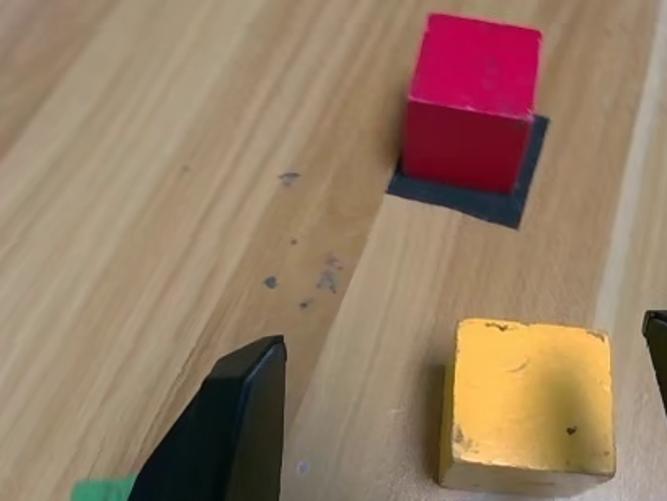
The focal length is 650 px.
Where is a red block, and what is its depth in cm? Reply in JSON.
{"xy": [470, 103], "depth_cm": 19.8}
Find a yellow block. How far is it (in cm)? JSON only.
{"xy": [527, 421], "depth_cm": 15.6}
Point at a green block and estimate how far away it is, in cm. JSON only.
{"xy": [100, 500], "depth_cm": 14.4}
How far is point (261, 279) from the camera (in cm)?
21.5
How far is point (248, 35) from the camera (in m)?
0.26
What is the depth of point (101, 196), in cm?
22.8
